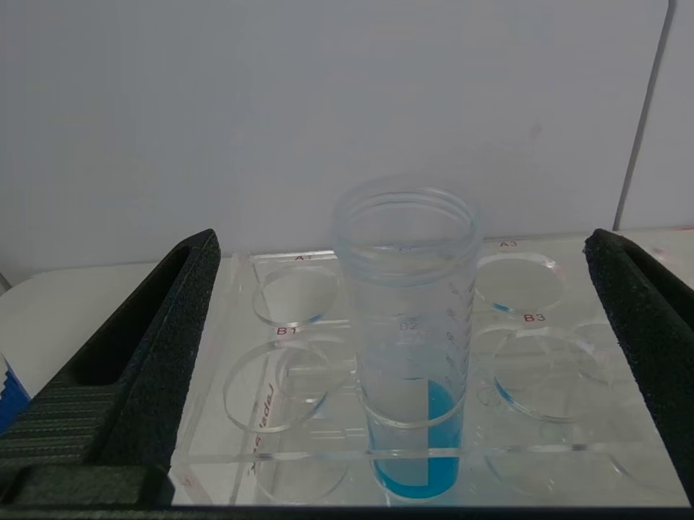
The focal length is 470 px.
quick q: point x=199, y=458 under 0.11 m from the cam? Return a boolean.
False
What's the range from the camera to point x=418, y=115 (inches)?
~9.4 in
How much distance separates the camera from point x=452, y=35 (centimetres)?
~21.4 cm
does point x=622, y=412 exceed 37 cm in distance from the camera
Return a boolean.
False
